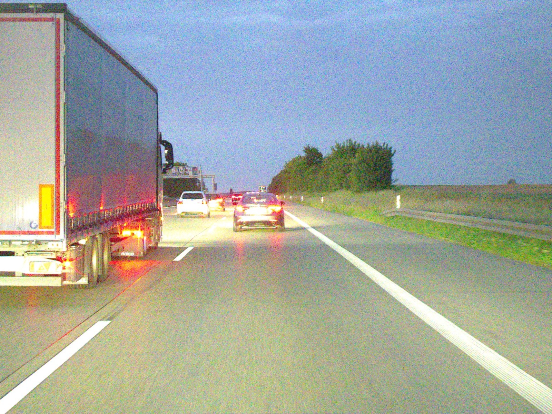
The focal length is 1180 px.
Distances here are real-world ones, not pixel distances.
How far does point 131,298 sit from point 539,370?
8162 mm

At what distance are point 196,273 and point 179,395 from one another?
13.2 metres

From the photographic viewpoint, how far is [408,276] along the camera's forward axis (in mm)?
21042

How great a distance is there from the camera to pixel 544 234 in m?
25.7

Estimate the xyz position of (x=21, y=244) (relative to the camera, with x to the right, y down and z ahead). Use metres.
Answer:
(-3.01, 0.44, 13.94)

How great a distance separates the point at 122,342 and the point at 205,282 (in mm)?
7980

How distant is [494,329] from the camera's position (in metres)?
13.2

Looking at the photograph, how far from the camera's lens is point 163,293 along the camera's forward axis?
17832mm

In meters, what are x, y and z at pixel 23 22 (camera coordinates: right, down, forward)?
(-2.98, -2.15, 13.89)

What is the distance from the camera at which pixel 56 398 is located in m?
8.79

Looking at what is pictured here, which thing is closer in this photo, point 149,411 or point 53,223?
point 149,411

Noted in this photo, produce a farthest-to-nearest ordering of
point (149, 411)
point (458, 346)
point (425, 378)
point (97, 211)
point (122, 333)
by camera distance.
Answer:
point (97, 211) > point (122, 333) > point (458, 346) > point (425, 378) > point (149, 411)

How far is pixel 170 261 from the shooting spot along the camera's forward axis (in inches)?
1003

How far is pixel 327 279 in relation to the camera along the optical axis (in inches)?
806

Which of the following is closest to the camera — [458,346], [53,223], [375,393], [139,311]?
[375,393]

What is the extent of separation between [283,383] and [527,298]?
813 centimetres

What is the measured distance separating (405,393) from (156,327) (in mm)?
4953

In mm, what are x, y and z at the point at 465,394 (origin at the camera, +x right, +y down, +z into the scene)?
(1449, 1419, 9035)

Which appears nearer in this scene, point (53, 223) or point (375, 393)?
point (375, 393)

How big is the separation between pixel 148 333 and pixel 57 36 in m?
3.74

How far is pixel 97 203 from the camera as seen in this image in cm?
1722

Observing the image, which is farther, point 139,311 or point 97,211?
point 97,211

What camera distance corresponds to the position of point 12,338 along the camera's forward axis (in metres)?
12.8
